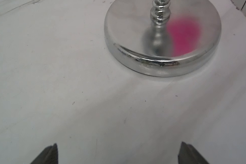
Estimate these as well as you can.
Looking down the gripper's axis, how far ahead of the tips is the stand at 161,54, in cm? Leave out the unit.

10.8

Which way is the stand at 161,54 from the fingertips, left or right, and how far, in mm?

right 49

